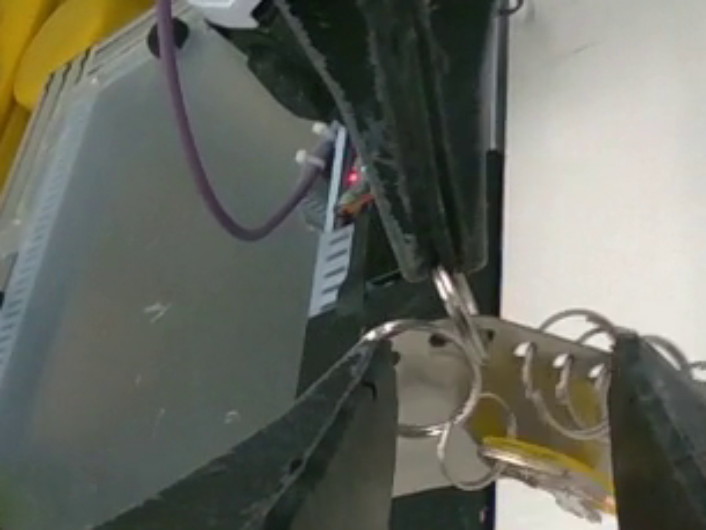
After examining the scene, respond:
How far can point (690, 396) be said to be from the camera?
11.1 cm

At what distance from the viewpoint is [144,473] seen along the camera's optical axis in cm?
62.7

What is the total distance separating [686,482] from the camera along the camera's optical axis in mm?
87

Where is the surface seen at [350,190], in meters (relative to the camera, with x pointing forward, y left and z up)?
(0.616, -0.001, 0.045)

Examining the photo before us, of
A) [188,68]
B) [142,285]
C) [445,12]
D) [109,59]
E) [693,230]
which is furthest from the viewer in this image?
[109,59]

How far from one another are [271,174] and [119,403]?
0.593 ft

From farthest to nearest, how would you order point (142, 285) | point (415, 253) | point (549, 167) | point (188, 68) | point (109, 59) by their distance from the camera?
point (109, 59) → point (188, 68) → point (142, 285) → point (549, 167) → point (415, 253)

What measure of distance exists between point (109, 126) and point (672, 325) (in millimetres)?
642

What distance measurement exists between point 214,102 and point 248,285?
21.4 centimetres

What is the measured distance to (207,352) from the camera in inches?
25.35

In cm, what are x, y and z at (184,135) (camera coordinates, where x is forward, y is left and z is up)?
(74.3, 11.8, 9.4)

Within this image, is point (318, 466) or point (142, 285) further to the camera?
point (142, 285)

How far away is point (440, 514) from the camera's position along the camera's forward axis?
44.8 centimetres

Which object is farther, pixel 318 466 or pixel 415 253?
pixel 415 253

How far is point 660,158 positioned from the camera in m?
0.455

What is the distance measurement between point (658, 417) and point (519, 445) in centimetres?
7.6

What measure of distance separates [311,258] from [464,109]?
0.474 meters

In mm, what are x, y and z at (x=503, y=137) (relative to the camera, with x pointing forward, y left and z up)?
(544, -84, 70)

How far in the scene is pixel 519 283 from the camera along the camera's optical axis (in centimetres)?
48.0

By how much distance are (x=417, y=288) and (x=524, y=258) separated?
0.063 meters

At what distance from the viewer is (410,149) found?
0.487ft

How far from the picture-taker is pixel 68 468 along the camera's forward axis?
2.275 ft
